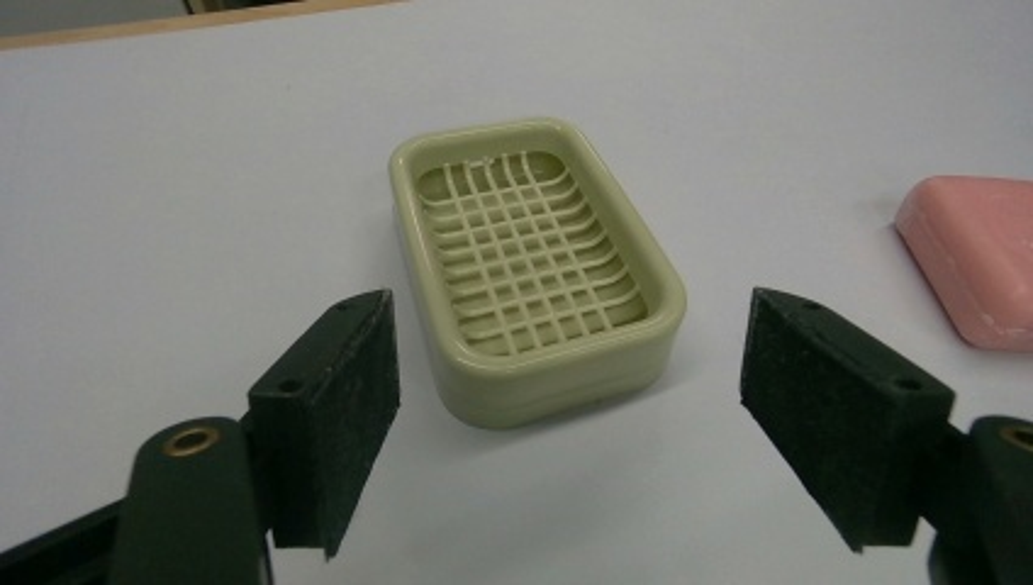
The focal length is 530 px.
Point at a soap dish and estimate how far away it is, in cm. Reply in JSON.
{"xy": [537, 262], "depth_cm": 19.9}
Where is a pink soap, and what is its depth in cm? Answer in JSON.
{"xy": [973, 257], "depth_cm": 20.0}
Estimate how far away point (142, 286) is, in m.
0.206
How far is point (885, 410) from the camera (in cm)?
6.8
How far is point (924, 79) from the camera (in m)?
0.330
